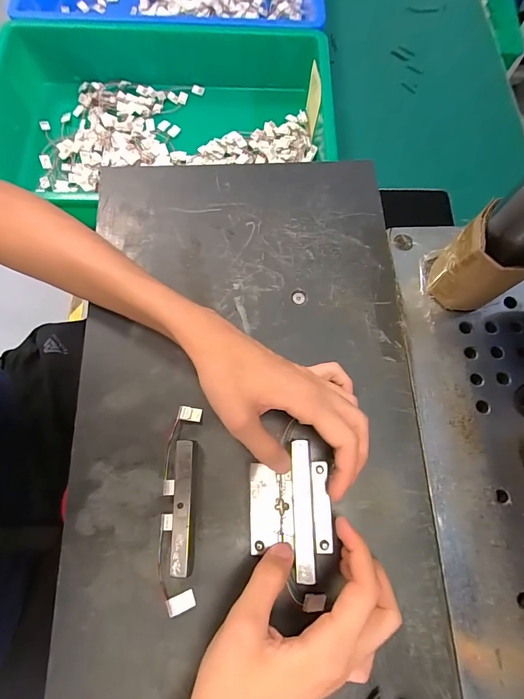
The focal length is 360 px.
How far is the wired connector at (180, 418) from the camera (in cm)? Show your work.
Edges: (192, 407), (163, 495)
Real size: about 7.8 cm
Size in the image = sqrt((192 - 163)^2 + (495 - 407)^2) = 93 px
Distance = focal length * real size / size in the image = 360 * 7.8 / 93 = 30.2 cm
